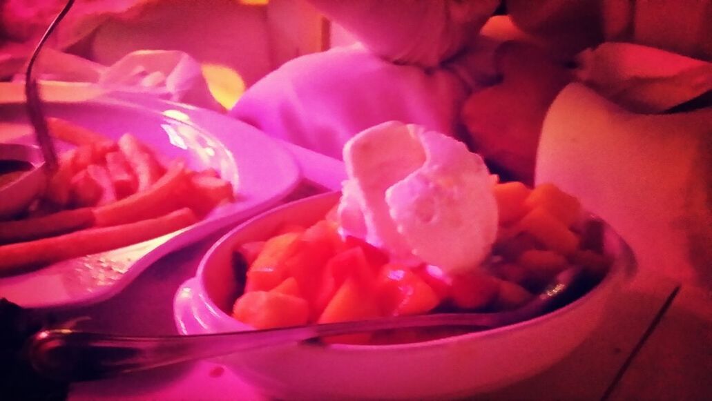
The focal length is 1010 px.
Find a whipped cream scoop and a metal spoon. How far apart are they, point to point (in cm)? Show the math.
Whipped cream scoop: at (418, 197), depth ≈ 31.4 cm
Metal spoon: at (184, 348), depth ≈ 28.5 cm
Offset across the image ≈ 8.0 cm
Depth offset = 31.4 - 28.5 = 2.9 cm
Distance = sqrt(offset across the image^2 + depth offset^2) = sqrt(8.0^2 + 2.9^2) = 8.5 cm
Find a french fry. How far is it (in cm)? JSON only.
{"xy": [146, 199], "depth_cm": 43.4}
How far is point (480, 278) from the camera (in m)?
0.323
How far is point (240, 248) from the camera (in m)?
0.350
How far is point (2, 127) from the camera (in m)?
0.608
